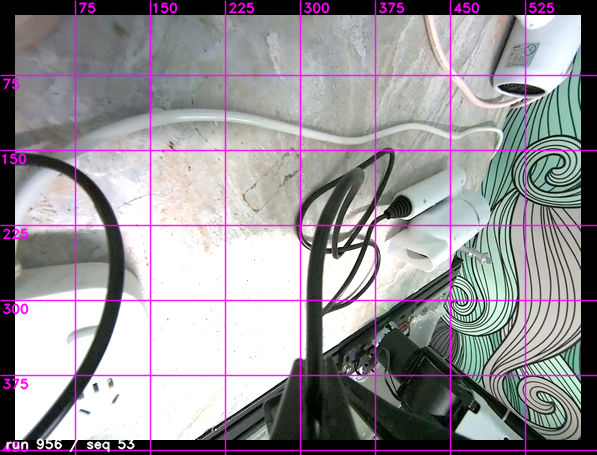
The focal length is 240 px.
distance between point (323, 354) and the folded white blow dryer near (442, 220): 234 millimeters
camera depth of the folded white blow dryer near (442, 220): 292 millimeters
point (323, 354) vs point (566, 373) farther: point (566, 373)
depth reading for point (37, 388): 123 millimeters
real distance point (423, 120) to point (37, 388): 358 millimeters
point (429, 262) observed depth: 274 millimeters
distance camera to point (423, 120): 264 millimeters
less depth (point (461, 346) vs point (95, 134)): point (95, 134)
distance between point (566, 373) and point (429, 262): 481 millimeters
